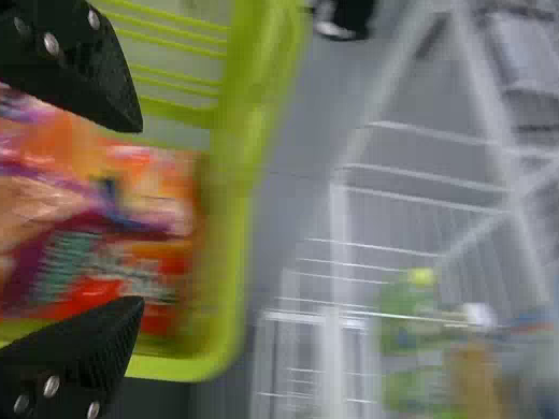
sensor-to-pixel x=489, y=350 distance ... 386 millimeters
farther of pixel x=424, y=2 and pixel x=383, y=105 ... pixel x=383, y=105
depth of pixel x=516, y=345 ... 364 millimeters
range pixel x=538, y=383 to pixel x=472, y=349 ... 82 millimeters
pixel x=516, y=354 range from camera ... 360 millimeters
